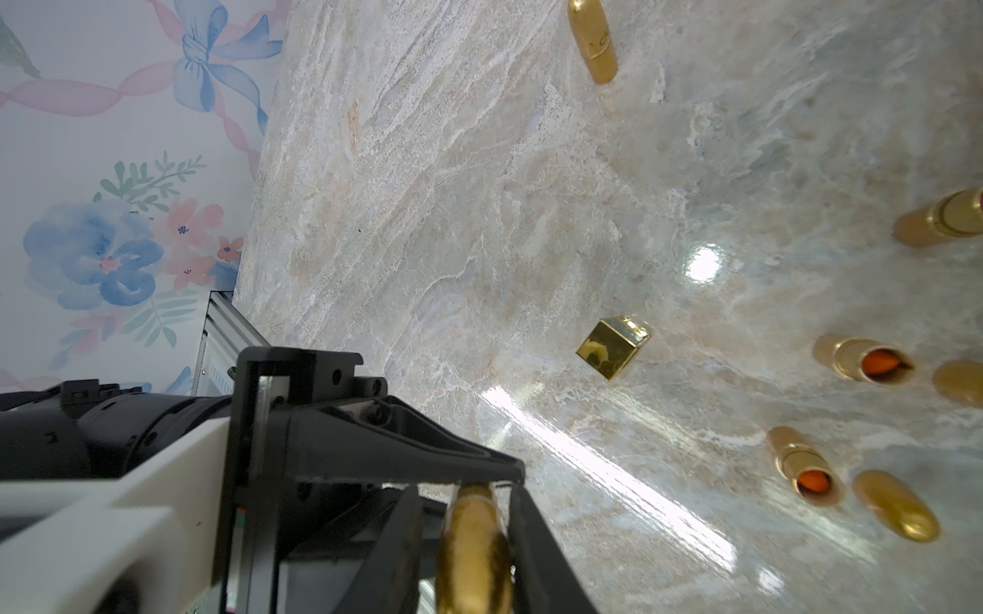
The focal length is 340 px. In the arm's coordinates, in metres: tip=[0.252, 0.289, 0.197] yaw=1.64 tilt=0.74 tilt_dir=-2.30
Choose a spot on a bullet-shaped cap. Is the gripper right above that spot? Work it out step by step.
Bullet-shaped cap: pixel (473, 548)
Where the gripper would land: (608, 391)
Offset right in the image ≈ 0.012 m, after correcting for the viewing angle (in raw pixels, the point is left of the landing spot)
Offset up in the image ≈ 0.002 m
Image right, in the arm's axes = (cos(yaw), sin(yaw)) = (cos(1.64), sin(1.64)) = (-0.069, 0.998)
Image up, in the arm's axes = (-sin(yaw), cos(yaw)) = (-0.998, -0.069)
Move = offset right × image right + offset up × image up = 0.012 × (-0.069, 0.998) + 0.002 × (-0.998, -0.069) = (-0.003, 0.012) m
New position = tip + move = (0.252, 0.289) + (-0.003, 0.012) = (0.249, 0.301) m
Length of the move = √((-0.003)² + 0.012²) = 0.012 m
Lined up (within 0.02 m)? 0.012 < 0.02, so yes
